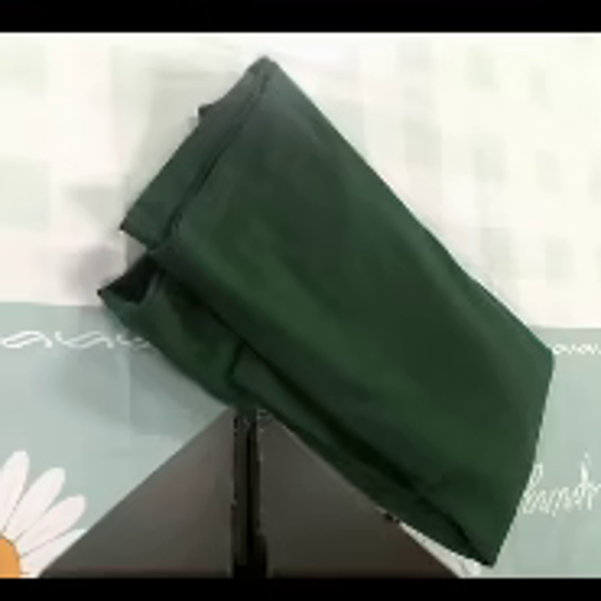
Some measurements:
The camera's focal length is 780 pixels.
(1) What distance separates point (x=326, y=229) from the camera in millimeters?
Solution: 478
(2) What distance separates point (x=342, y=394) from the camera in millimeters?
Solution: 475
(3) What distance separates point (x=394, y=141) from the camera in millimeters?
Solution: 586
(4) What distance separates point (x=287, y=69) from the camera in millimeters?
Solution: 534
